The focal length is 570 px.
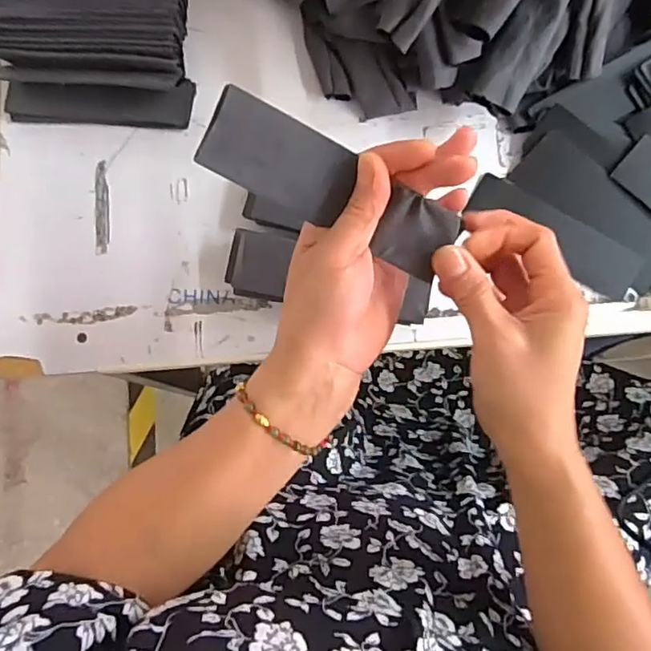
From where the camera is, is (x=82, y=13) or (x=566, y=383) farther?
(x=82, y=13)

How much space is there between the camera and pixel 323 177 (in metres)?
0.32

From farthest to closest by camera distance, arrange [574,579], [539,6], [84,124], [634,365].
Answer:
[634,365] → [84,124] → [539,6] → [574,579]

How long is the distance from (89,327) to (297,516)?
0.732 ft

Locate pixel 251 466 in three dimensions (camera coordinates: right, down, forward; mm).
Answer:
(-44, 83, 338)

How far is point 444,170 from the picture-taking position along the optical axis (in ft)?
0.95

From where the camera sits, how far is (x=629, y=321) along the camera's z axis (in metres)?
0.48

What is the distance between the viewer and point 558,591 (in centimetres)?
33.5

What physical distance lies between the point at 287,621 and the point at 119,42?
1.460ft

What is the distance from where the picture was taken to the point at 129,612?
30.3cm

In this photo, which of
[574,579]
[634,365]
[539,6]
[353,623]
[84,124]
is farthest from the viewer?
[634,365]

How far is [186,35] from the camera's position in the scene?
1.650 feet

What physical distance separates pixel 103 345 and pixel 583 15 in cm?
46.1

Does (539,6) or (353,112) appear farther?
(353,112)

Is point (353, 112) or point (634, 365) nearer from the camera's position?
point (353, 112)

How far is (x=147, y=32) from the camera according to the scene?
18.37 inches

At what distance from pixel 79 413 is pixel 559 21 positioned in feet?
3.80

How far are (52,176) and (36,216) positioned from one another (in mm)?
37

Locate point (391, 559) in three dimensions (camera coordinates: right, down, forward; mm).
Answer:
(44, 155, 382)

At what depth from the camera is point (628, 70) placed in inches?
19.07

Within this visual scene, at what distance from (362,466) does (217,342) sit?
18.7 centimetres

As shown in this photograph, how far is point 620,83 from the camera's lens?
486 millimetres

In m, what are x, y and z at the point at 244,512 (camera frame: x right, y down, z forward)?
(-0.050, 0.115, 0.353)
